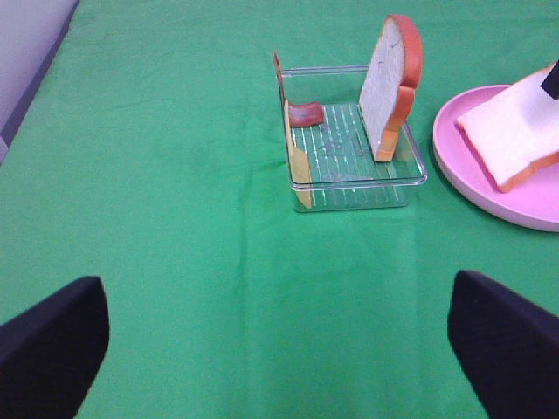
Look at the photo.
what sideways move puts the gripper in line with the plate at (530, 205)? (Unit: meters)
0.261 right
What's the straight-line gap from fingertip to the bread slice at (387, 96)? (Unit: meters) Digits only.
0.366
Would a 0.2 m advance of the TCP along its approach vector fall short of the plate? Answer yes or no.
yes
